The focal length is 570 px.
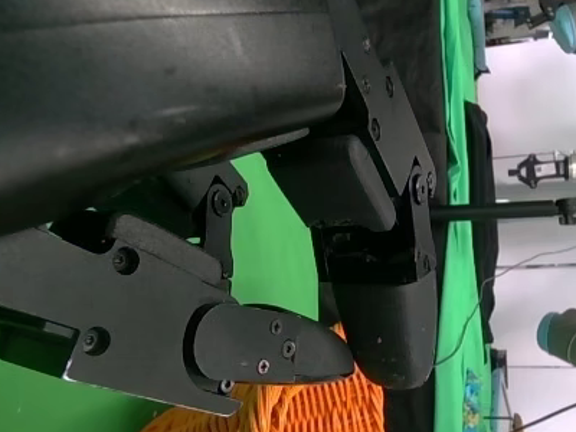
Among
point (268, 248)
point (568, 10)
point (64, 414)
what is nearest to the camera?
point (64, 414)

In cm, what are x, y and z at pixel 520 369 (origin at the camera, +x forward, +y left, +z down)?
(201.0, -87.5, 57.7)

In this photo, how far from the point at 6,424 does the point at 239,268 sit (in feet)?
0.652

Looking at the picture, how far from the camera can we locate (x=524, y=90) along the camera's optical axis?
6.595ft

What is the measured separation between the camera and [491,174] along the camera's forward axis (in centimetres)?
140.3

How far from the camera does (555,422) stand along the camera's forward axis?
196.1 centimetres

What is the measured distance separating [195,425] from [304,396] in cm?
14.5

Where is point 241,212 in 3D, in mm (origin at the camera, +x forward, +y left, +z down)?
(401, 31, -2)

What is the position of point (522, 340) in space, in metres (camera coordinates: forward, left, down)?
(1.998, -0.872, 0.463)

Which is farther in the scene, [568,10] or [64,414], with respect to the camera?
[568,10]

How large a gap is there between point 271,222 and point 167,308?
35.4cm

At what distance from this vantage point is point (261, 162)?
44.5cm

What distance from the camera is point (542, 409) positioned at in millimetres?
1978

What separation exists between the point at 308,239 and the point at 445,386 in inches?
17.88

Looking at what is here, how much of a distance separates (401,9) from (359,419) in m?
0.732

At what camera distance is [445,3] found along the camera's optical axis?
0.944 m

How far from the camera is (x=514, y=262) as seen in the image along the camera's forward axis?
198.4 cm

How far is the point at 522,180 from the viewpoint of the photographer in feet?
4.910

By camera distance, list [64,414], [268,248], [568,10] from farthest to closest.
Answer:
[568,10], [268,248], [64,414]

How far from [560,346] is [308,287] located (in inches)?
50.02

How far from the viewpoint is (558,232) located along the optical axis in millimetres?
1923
